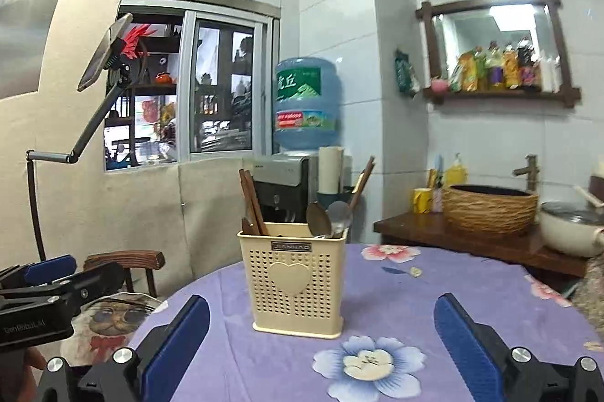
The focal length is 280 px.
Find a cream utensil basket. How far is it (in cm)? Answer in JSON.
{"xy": [294, 271], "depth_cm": 35.9}
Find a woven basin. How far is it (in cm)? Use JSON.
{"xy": [476, 209], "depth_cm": 79.2}
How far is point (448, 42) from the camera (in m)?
1.097
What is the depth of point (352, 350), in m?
0.346
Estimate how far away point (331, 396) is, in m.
0.266
